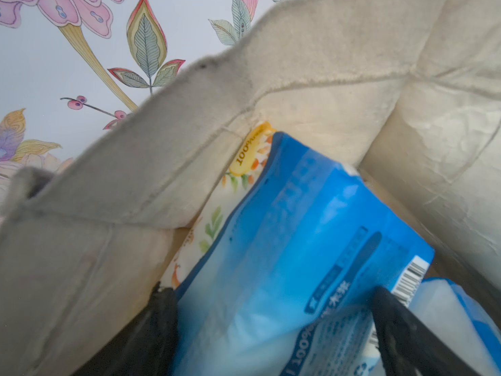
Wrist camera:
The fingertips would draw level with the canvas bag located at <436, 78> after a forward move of 1.6 in.
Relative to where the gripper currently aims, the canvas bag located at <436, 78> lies 2.7 in to the right and 3.0 in up.
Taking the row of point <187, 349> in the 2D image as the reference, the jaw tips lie above it.
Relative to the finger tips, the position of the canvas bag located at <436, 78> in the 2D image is higher.
